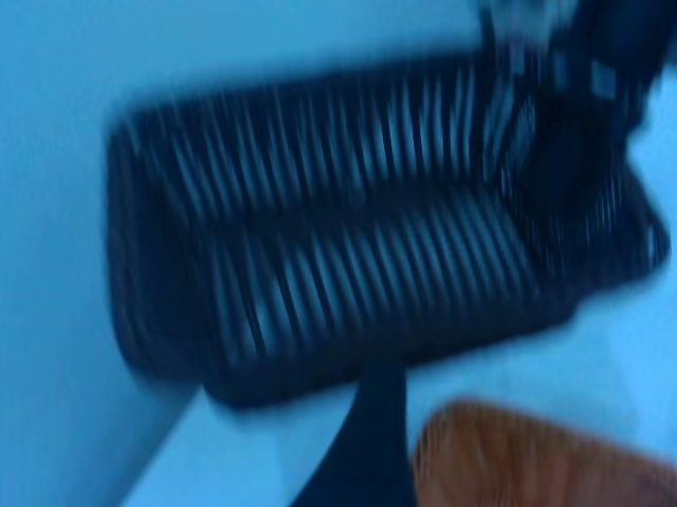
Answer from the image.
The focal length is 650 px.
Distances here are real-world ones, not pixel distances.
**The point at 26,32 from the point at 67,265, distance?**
20.5 centimeters

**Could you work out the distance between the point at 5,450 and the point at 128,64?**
37.3 centimeters

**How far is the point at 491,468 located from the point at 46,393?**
40.8 centimeters

